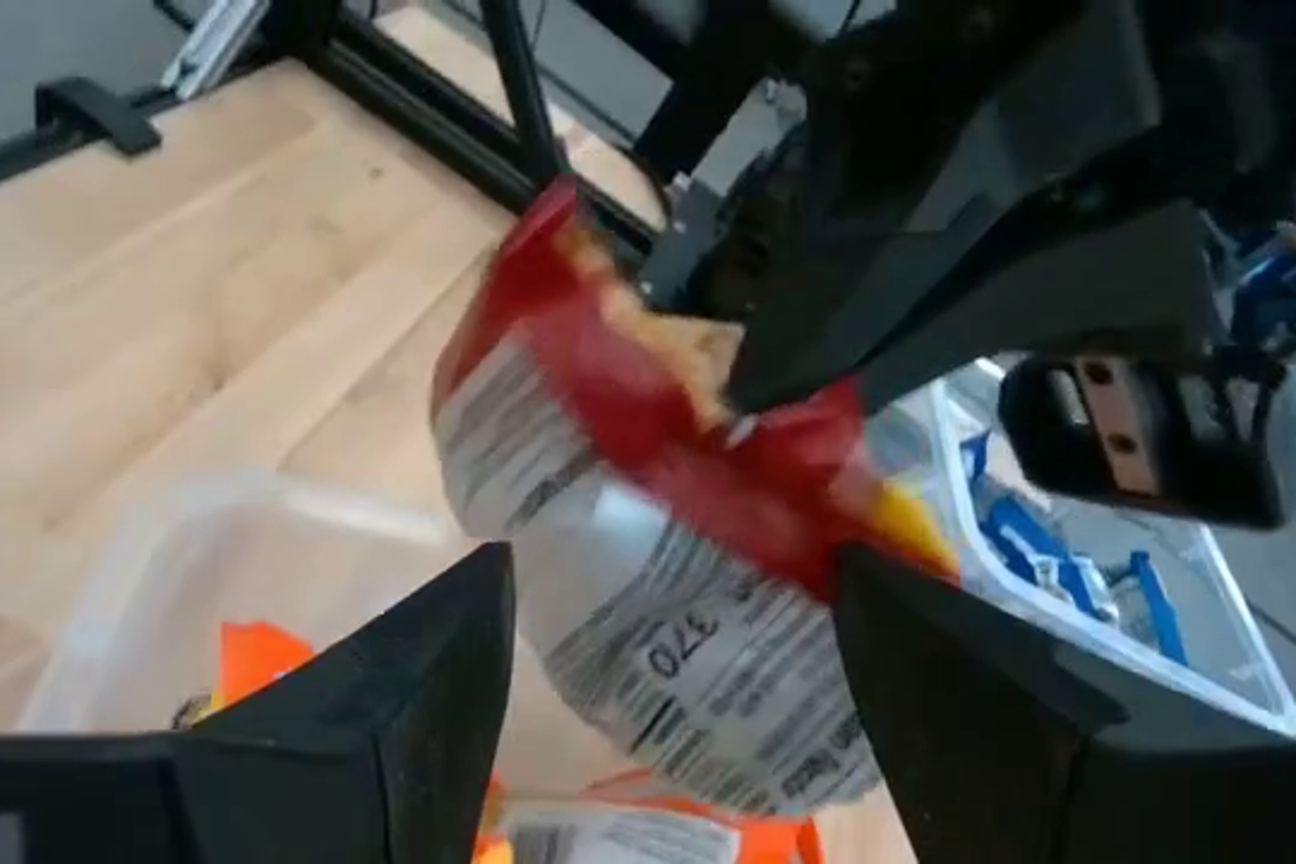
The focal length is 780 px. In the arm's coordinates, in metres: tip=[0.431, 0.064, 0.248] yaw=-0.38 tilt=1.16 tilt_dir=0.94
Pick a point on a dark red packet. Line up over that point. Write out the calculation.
Dark red packet: at (651, 519)
Where the gripper would land: (622, 619)
Gap right in the picture ~ -0.002 m
Gap up in the picture ~ 0.010 m
Picture right, in the arm's axes = (cos(yaw), sin(yaw)) = (cos(-0.38), sin(-0.38)) = (0.929, -0.371)
Picture up, in the arm's axes = (-sin(yaw), cos(yaw)) = (0.371, 0.929)
Move = gap right * picture right + gap up * picture up = -0.002 * (0.929, -0.371) + 0.010 * (0.371, 0.929) = (0.002, 0.010) m
Target = tip + move = (0.431, 0.064) + (0.002, 0.010) = (0.433, 0.074) m
Length of the move = sqrt(0.002**2 + 0.010**2) = 0.010 m
Lined up already (within 0.02 m)? 0.010 < 0.02, so yes
